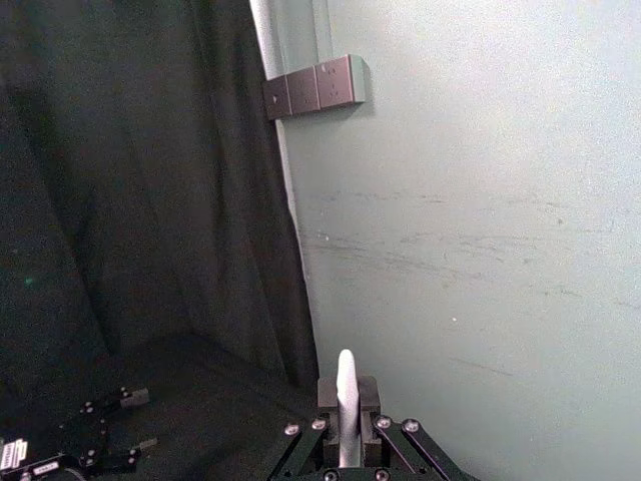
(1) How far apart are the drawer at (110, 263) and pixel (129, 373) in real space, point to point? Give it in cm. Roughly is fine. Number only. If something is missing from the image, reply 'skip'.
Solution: skip
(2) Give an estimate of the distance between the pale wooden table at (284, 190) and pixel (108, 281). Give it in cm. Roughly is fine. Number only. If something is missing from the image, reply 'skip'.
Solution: skip
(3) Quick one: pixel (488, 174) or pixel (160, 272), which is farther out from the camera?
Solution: pixel (160, 272)
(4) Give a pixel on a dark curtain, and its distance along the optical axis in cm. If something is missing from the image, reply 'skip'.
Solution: (140, 180), 87 centimetres
